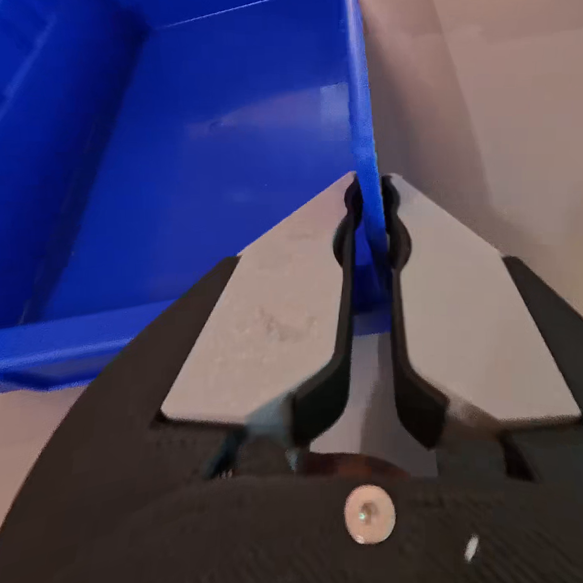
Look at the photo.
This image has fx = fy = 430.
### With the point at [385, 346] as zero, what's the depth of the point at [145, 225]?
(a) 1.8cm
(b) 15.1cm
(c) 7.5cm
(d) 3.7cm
(c)

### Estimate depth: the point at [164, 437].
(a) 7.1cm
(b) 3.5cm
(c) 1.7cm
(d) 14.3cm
(a)

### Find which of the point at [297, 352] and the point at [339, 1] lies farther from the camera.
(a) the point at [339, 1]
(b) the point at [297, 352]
(a)

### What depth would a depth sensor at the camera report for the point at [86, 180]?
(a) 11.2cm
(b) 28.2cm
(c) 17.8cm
(b)

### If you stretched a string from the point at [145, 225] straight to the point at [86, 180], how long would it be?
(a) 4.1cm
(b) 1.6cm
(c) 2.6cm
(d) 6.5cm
(d)

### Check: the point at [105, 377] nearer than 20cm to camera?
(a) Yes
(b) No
(a)

